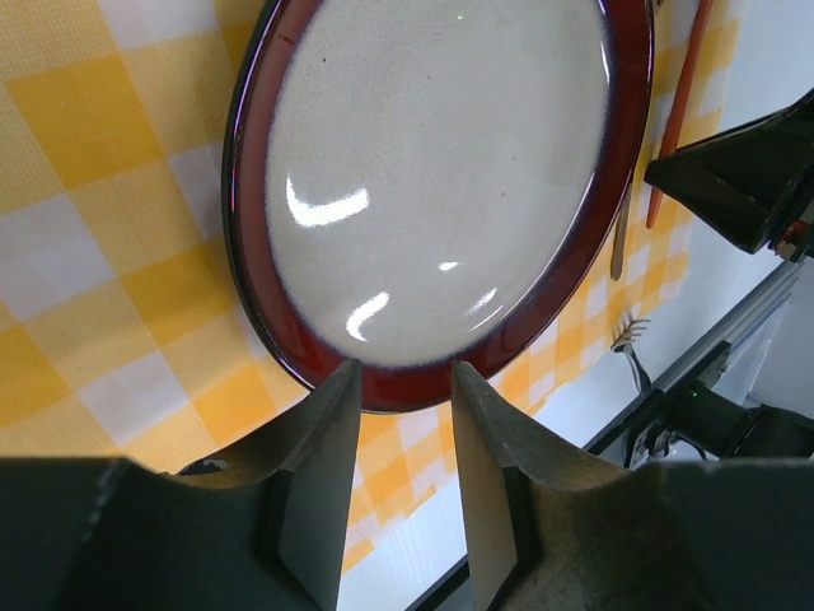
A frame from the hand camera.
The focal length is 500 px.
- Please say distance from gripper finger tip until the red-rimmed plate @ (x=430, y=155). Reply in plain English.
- 8.1 cm away.
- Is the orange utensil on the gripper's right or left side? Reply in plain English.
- The answer is right.
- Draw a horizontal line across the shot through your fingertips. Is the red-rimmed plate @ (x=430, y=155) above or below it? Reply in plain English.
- The red-rimmed plate @ (x=430, y=155) appears above the fingertips in the shot.
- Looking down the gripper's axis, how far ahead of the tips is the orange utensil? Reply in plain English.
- Something like 20.0 cm.
